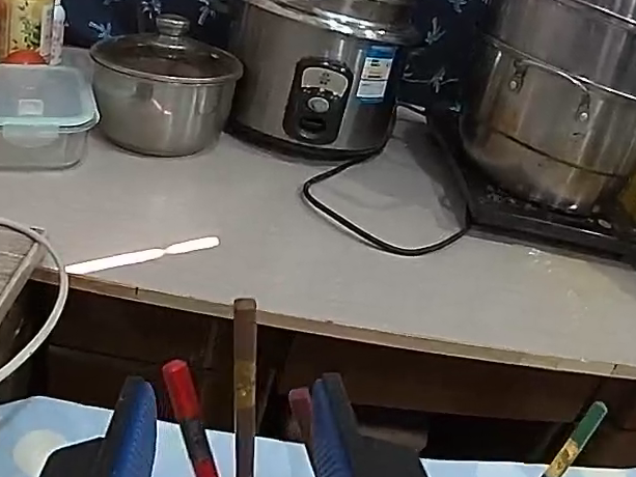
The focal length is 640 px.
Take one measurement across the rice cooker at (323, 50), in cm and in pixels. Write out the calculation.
Real size ≈ 22.1 cm
Edges: (233, 32), (403, 66)
Size in the image = √((403 − 233)² + (66 − 32)²) = 173 px
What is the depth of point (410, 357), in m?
0.681
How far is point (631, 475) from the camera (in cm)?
45.4
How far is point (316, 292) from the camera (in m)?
0.575
